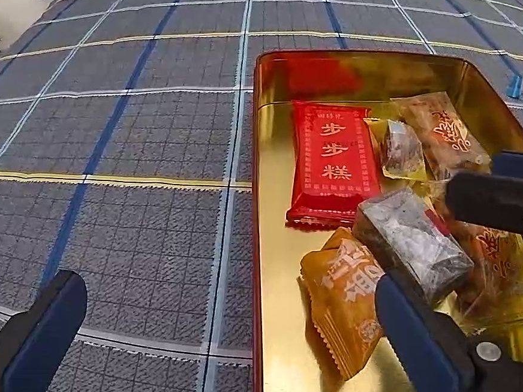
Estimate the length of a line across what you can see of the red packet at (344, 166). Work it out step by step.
Real size ≈ 5.2 cm
Edge pixels: (296, 164), (377, 168)
Size in pixels = √((377 - 296)² + (168 - 164)²) = 81 px
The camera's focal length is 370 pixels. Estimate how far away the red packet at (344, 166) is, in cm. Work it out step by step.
Depth = focal length · real size / size in pixels = 370 · 5.2 / 81 = 23.8 cm
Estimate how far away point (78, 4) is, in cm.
54.6
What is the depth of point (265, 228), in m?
0.214
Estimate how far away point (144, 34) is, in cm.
41.5
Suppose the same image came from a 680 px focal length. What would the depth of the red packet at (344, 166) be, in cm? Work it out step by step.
Depth = focal length · real size / size in pixels = 680 · 5.2 / 81 = 43.7 cm
